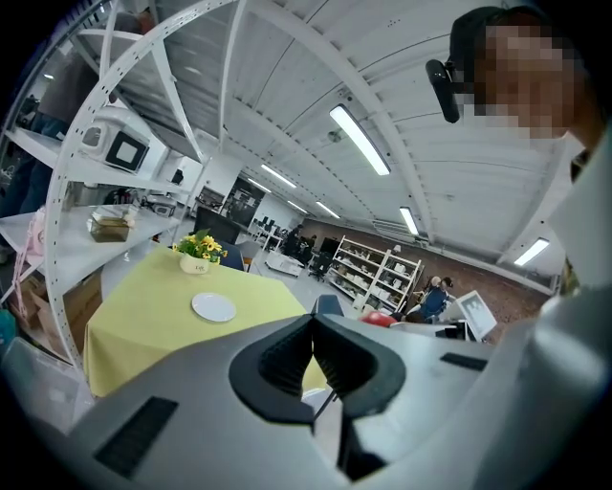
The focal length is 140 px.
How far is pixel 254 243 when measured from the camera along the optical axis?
199.8 centimetres

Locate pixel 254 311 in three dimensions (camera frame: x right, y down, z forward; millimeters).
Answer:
(-218, 271, 541)

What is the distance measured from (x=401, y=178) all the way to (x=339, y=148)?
50.79 inches

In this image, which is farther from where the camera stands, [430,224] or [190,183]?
[190,183]

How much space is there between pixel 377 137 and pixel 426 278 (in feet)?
12.636

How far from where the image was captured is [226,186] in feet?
15.637

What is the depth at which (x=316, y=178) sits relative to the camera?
13.099 ft

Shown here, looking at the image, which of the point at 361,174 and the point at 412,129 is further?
the point at 361,174

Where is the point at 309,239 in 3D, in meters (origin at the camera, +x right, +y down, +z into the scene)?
(0.033, -0.185, 5.119)

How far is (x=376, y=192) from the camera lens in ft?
10.733

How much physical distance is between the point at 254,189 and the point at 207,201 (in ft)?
5.833

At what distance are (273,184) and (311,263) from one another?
128.56 inches

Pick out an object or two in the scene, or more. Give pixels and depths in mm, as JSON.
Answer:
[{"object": "plate", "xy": [214, 307], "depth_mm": 424}]

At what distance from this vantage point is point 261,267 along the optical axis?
3.553 m

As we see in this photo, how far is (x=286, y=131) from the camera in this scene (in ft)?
8.306

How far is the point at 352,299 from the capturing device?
458.2 cm

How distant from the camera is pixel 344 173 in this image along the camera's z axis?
10.461 ft

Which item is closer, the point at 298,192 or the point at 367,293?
the point at 367,293
